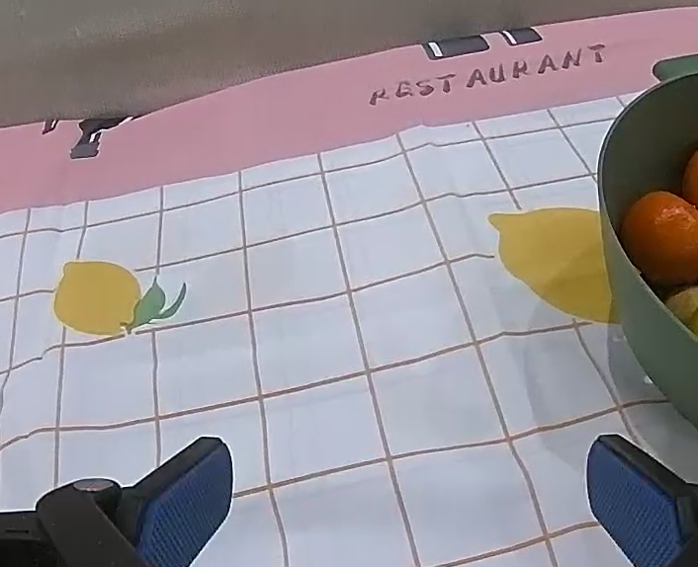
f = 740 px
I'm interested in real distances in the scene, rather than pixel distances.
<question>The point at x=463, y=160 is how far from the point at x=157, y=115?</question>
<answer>My estimate is 0.218 m.</answer>
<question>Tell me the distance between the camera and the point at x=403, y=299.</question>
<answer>Approximately 0.346 m.</answer>
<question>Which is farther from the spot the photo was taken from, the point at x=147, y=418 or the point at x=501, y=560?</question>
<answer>The farther one is the point at x=147, y=418.</answer>
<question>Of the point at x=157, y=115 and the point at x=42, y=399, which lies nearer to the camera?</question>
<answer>Should be the point at x=42, y=399.</answer>
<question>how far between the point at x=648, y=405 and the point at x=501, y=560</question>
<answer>0.092 m</answer>
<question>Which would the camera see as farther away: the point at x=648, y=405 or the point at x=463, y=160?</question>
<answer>I think the point at x=463, y=160.</answer>
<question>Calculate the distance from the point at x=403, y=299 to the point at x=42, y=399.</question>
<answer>Roughly 0.183 m in a straight line.</answer>
